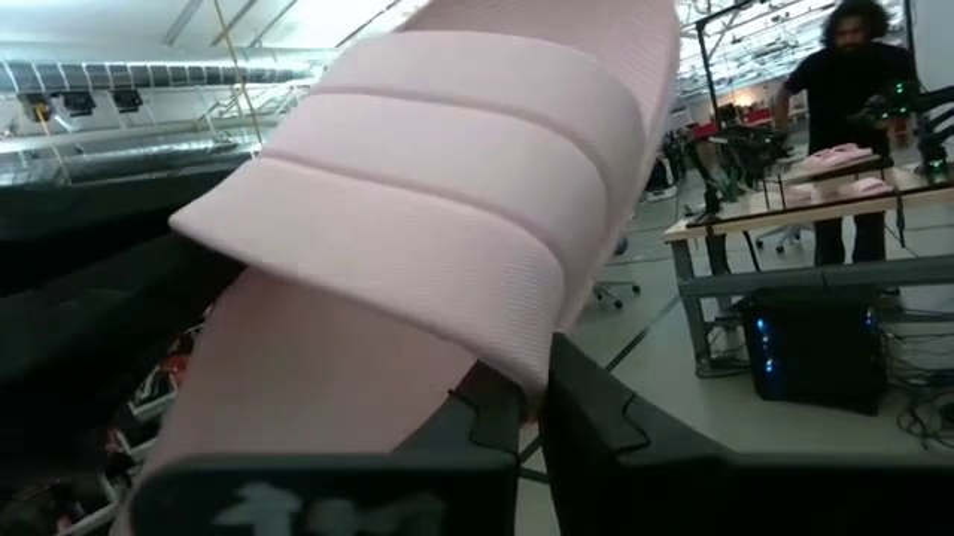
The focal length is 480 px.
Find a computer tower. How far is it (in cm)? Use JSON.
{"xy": [813, 334], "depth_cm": 208.5}
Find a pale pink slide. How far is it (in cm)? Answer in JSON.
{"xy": [422, 213], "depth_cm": 10.0}
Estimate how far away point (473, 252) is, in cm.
9.6
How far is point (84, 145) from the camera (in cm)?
381.0
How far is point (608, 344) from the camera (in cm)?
339.4
